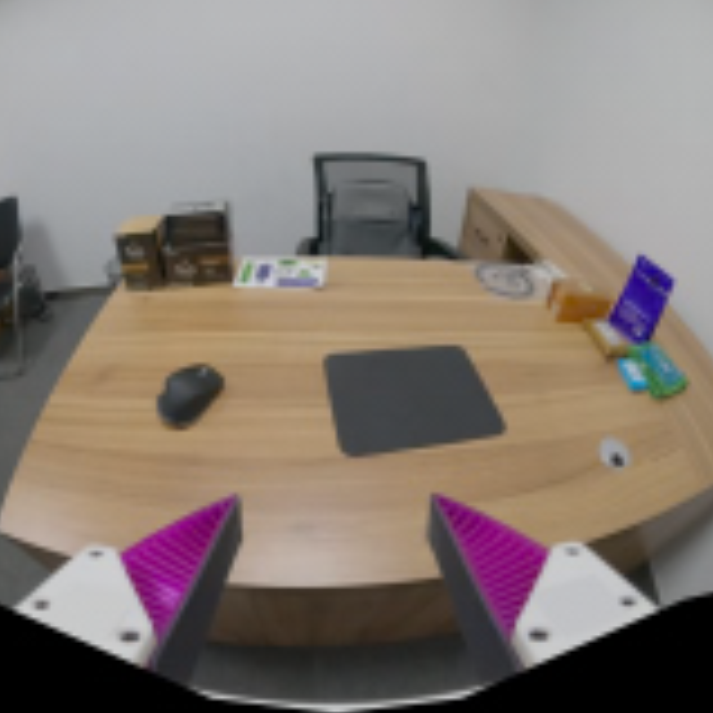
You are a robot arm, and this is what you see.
### What's the distance to the dark mouse mat at pixel column 414, row 401 from the camera position? Give it in centimetres.
59.5 cm.

### If I'm looking through this camera, how far away is the big wooden desk at pixel column 284, row 486? Give it in centimetres.
46.8 cm.

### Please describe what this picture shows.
The picture shows a gripper with magenta inner surfaces in front of a wooden office desk that holds a computer mouse, a dark mat and several small boxes and packets, with a chair behind it.

### How far away from the viewer does the black office chair at pixel column 374, row 204 sit? Give it in centimetres.
124.7 cm.

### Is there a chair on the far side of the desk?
Yes, there is a chair on the far side of the desk.

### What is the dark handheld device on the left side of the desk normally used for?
Controlling a computer's pointer.

### What is the distance between the camera and pixel column 468, row 531? Give it in centimetres.
12.3 cm.

